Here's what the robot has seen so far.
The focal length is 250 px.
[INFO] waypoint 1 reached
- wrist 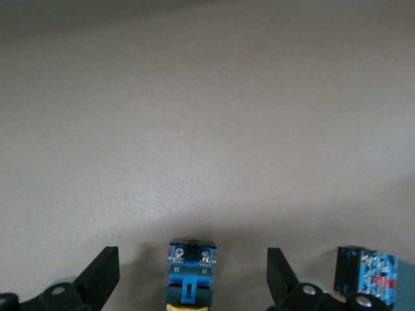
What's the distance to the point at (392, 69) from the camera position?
22 centimeters
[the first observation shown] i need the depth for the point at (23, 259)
17 centimeters
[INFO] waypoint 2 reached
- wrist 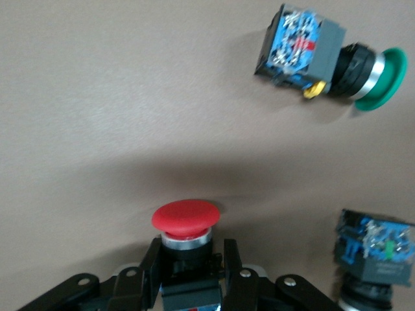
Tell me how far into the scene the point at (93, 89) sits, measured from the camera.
15 centimeters
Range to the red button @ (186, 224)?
13 centimeters
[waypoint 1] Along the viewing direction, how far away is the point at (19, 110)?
19 centimeters
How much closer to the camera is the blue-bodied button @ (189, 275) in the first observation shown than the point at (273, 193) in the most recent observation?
2 centimeters
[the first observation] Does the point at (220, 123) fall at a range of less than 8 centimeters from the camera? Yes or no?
no
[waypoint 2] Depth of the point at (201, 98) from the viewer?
16 centimeters
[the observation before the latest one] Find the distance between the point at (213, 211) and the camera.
19 centimeters
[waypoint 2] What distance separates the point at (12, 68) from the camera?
14 centimeters
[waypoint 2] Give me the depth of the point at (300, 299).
10 centimeters
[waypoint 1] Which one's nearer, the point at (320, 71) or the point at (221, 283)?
the point at (221, 283)
